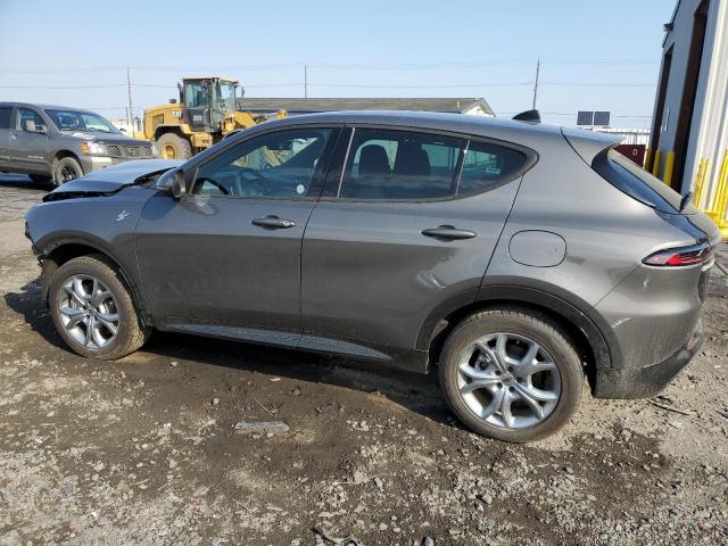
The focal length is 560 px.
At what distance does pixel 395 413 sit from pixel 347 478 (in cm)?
73

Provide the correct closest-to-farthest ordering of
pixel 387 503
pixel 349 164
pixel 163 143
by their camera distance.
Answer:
pixel 387 503 → pixel 349 164 → pixel 163 143

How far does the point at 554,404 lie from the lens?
302 centimetres

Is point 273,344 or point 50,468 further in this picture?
point 273,344

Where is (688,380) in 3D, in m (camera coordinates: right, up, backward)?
(2.29, -0.76, -3.96)

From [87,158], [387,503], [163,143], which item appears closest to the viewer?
[387,503]

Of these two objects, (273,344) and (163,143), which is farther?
(163,143)

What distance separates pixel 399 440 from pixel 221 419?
3.53ft

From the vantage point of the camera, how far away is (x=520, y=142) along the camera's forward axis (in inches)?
120

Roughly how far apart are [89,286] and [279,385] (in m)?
1.61

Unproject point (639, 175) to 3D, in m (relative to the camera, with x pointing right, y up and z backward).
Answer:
(1.54, 0.54, -3.13)

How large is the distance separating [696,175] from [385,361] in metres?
8.72

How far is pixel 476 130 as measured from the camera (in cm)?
313

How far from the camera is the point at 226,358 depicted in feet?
13.8

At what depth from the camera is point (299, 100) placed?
4578 centimetres

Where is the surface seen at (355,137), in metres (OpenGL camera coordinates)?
(-0.05, 0.81, -3.35)

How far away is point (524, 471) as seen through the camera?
2.90m

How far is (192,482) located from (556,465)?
1868mm

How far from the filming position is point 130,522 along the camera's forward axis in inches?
97.6

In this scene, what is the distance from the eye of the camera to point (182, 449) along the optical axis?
3.04m

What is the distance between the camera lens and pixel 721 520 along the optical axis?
8.34 feet

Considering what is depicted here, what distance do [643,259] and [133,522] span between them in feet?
8.75

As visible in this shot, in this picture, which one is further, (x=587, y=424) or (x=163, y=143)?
(x=163, y=143)
